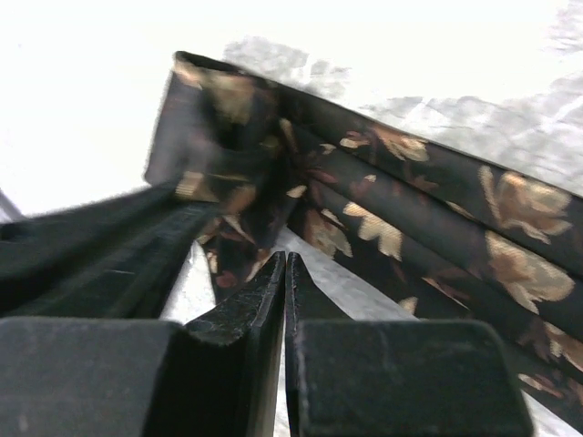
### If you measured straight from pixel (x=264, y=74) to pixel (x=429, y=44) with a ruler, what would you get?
Approximately 8.0 cm.

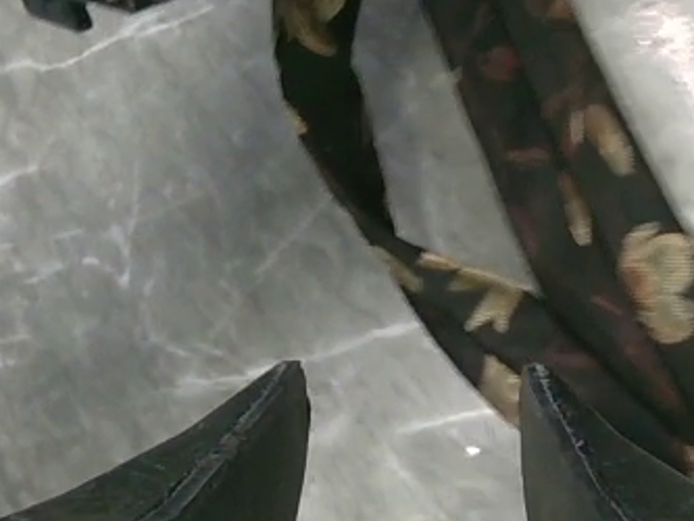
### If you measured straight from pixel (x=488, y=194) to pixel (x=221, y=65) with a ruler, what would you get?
Approximately 11.2 cm.

